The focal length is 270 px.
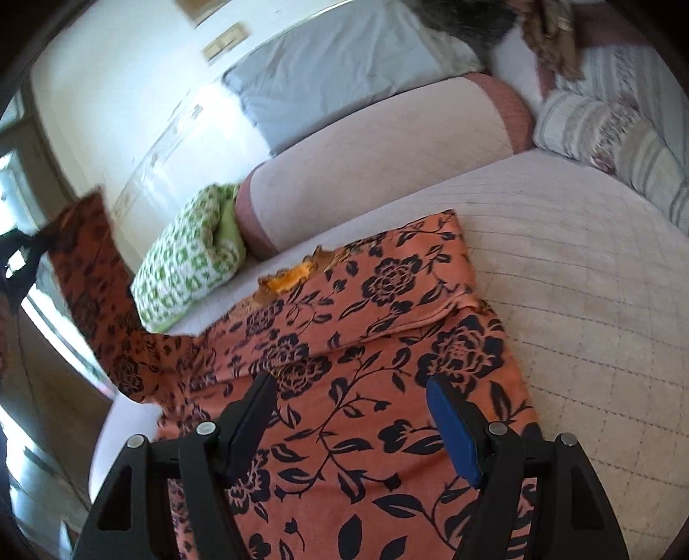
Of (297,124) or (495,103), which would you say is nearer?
(495,103)

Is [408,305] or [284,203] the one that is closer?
[408,305]

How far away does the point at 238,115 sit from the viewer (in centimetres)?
70.7

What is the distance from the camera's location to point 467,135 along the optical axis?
45.6 centimetres

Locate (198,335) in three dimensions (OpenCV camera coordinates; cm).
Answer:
(-32.3, 7.3, 50.0)

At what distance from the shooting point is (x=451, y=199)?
41.6cm

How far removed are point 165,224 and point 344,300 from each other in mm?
1204

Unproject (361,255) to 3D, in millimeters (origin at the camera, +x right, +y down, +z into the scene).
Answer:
(19, -65, 371)

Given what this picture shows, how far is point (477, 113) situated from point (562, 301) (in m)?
0.504

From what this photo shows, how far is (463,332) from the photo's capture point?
20.2 centimetres

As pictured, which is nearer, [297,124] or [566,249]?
[566,249]

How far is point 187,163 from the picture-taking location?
32.68 inches

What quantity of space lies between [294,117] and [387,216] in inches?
16.76

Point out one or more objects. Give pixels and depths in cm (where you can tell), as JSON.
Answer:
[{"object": "cloth", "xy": [366, 336], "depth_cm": 25.6}, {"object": "orange floral garment", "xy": [388, 345], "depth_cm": 24.4}, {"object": "bed", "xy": [581, 267]}]

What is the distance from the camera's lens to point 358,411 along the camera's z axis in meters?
0.209

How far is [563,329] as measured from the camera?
0.167m

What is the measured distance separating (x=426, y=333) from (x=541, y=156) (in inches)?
19.42

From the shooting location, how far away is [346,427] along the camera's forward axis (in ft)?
0.664
